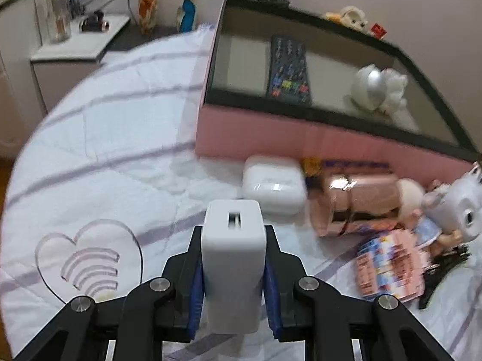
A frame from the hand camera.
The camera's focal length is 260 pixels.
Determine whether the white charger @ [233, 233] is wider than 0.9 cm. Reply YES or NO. YES.
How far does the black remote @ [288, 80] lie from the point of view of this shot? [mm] About 250 mm.
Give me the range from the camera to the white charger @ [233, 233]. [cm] About 8.7 cm.
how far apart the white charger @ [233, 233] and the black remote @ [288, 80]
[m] About 0.203 m.
